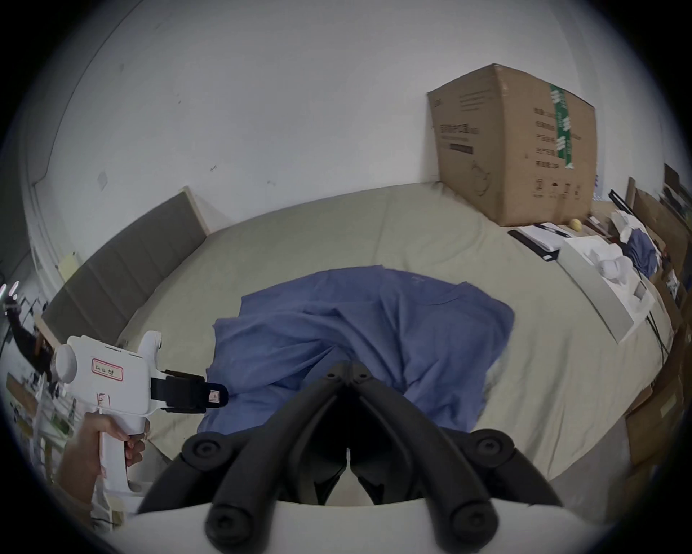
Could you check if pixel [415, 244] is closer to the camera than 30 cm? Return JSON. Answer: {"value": false}
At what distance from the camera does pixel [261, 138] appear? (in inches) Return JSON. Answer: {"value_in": 34.0}
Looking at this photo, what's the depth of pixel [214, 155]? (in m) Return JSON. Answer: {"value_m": 0.897}
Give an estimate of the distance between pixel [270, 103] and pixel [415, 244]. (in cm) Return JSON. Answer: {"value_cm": 100.3}
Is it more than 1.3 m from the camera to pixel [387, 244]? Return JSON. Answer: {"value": false}
